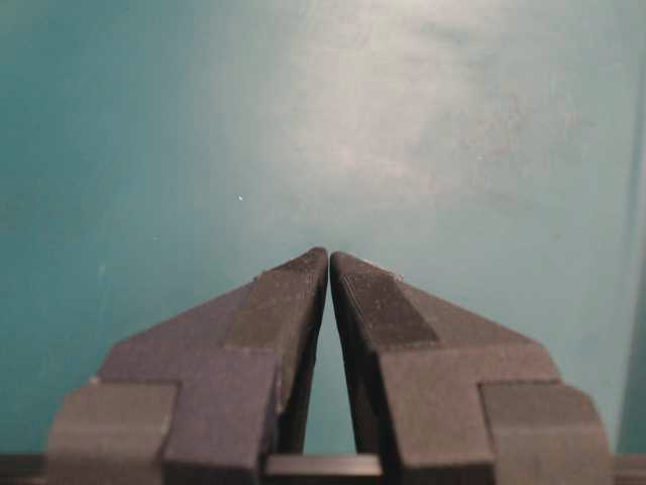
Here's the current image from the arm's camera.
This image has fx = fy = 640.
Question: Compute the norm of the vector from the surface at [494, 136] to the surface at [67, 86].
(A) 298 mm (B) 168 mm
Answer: (B)

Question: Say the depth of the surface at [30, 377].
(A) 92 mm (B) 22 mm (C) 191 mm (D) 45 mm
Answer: (C)

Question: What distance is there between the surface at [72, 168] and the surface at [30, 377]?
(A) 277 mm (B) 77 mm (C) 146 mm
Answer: (B)

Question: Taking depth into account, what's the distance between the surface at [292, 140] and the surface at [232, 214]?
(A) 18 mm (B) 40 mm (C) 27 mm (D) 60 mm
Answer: (B)

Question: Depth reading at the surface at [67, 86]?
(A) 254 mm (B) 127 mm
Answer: (A)

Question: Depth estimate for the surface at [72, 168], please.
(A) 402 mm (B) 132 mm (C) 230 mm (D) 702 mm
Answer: (C)

